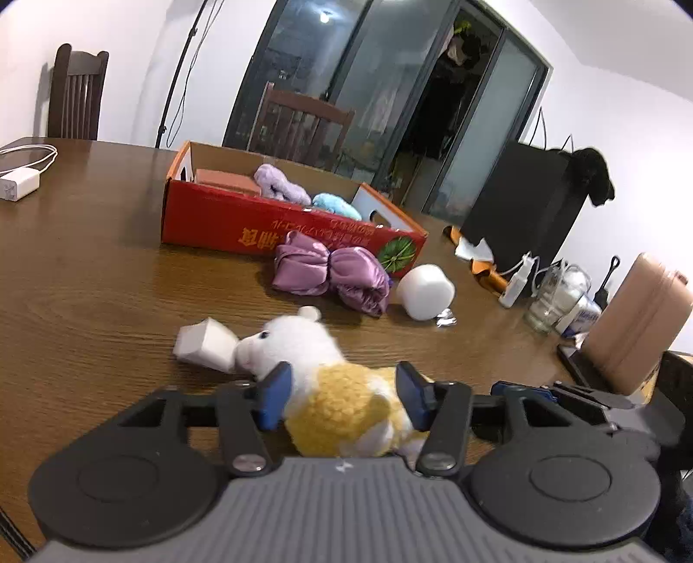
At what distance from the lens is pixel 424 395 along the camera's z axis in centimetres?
10.0

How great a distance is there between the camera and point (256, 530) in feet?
0.133

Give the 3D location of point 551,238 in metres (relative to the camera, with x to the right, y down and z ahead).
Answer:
(0.488, -0.122, 0.647)

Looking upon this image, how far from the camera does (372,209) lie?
54.6 cm

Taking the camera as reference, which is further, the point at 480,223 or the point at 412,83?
the point at 412,83

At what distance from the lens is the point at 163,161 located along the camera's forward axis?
51.9 centimetres

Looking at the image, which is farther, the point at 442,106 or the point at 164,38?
the point at 442,106

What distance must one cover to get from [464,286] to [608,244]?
246.2 cm

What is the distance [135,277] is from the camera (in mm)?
242

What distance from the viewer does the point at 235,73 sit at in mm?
1514

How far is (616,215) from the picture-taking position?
192.2 centimetres

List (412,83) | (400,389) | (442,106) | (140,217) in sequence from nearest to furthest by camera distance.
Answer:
(400,389) < (140,217) < (412,83) < (442,106)

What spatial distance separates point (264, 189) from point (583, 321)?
2.156 feet

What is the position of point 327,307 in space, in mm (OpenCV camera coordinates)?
(-18, 18, 323)

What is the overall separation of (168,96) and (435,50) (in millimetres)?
1857

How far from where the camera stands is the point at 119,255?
0.256 meters

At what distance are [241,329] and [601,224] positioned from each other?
2.928 m
